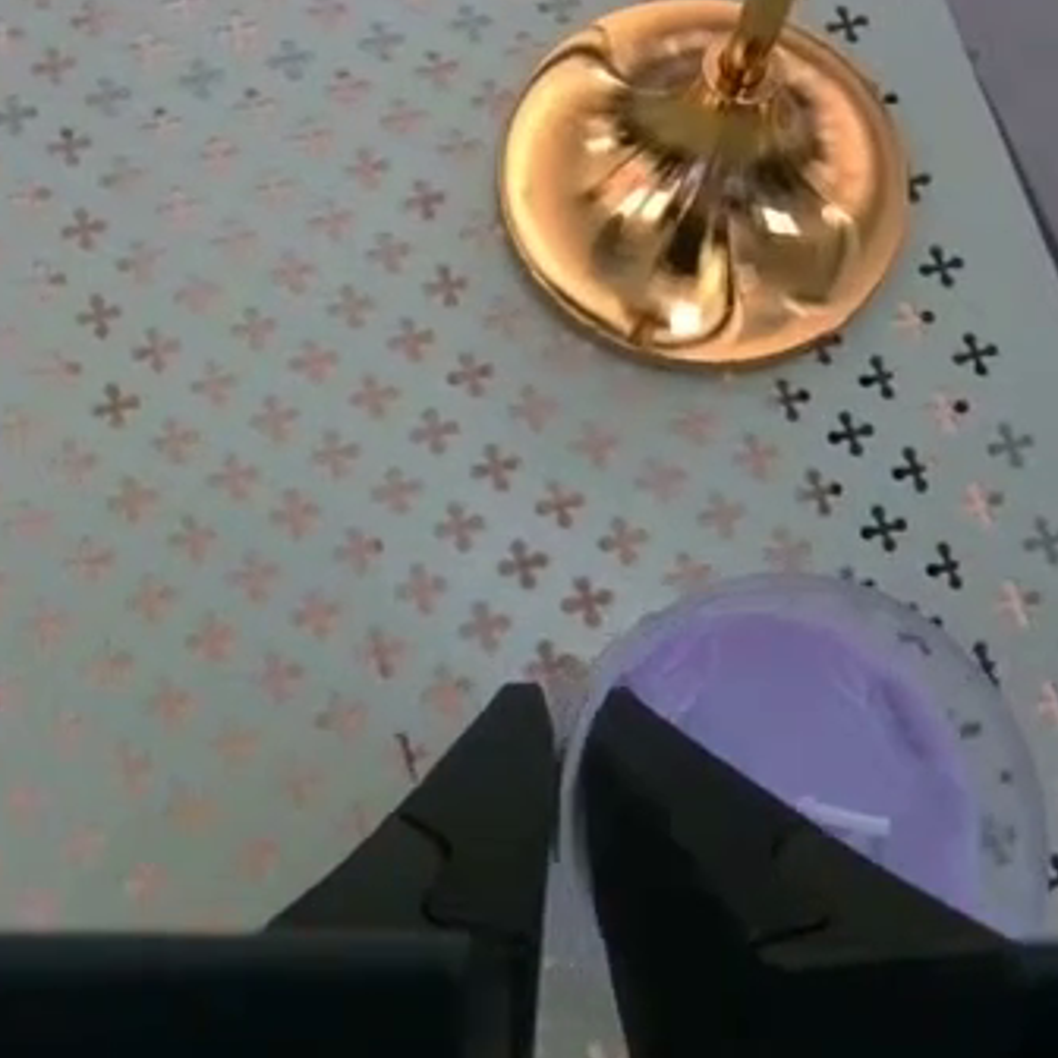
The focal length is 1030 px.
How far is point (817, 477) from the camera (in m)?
0.16
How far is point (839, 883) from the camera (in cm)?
6.5
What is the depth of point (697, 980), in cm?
6.8
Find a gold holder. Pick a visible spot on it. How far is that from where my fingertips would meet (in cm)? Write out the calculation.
Where the fingertips would meet: at (575, 731), depth ≈ 10.9 cm
Gold holder: at (703, 174), depth ≈ 15.6 cm
Ahead = object depth − fingertip depth = 15.6 − 10.9 = 4.7 cm
Right of the fingertips ≈ 2.4 cm
Down from the fingertips ≈ -7.7 cm
Total distance = √(ahead² + right² + down²) = √(4.7² + 2.4² + (-7.7)²) = 9.3 cm
